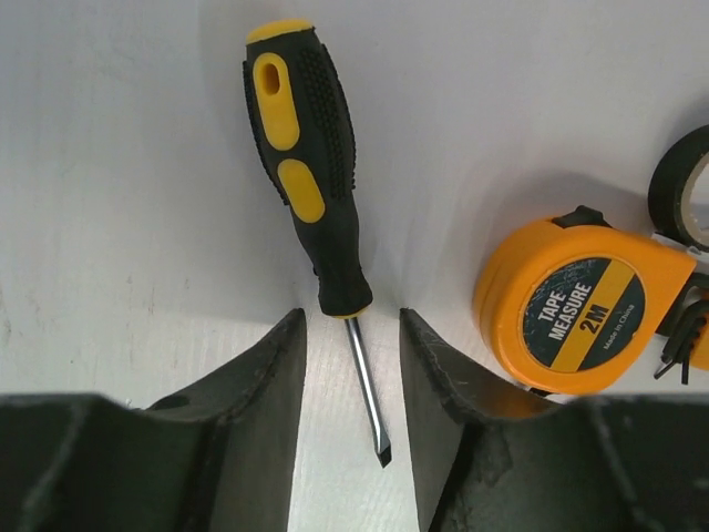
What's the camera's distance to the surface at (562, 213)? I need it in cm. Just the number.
14.6
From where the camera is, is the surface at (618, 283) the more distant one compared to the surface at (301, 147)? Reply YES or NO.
YES
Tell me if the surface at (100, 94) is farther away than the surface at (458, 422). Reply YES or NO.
YES
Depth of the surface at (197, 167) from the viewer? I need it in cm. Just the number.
13.2
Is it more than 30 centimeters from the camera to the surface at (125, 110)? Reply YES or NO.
NO
